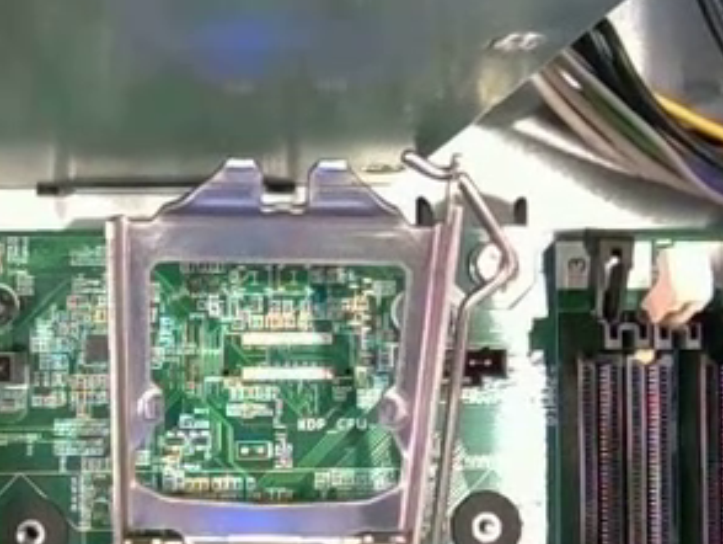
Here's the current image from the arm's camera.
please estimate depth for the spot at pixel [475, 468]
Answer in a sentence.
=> It's 17cm away.
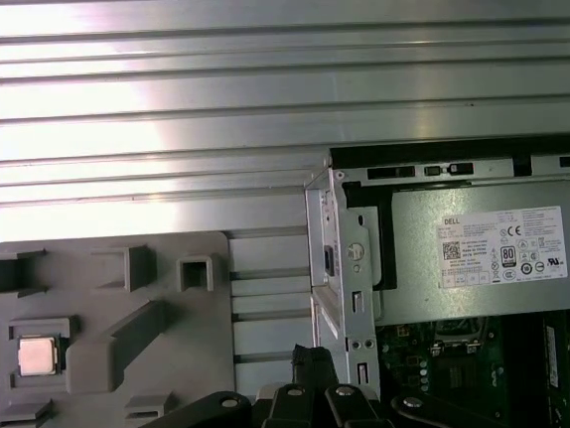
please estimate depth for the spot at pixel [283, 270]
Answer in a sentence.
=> It's 38cm away.
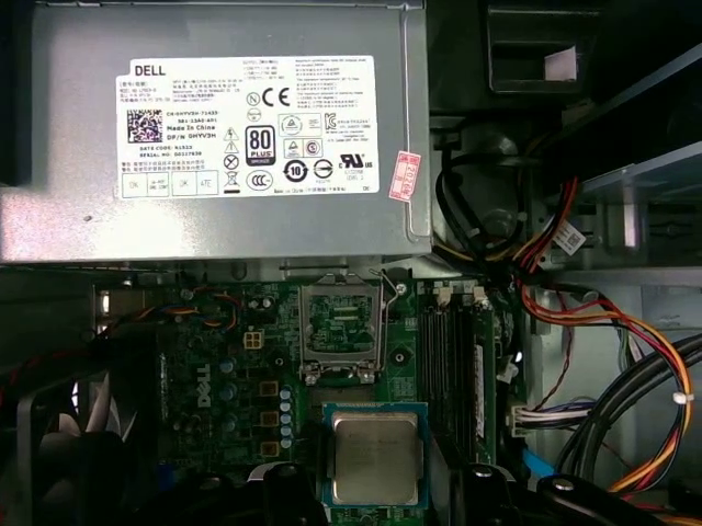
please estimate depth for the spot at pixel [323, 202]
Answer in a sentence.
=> It's 13cm away.
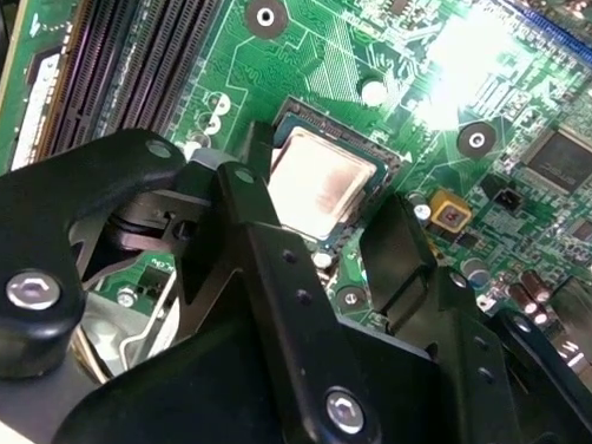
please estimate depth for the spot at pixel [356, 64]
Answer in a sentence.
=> It's 14cm away.
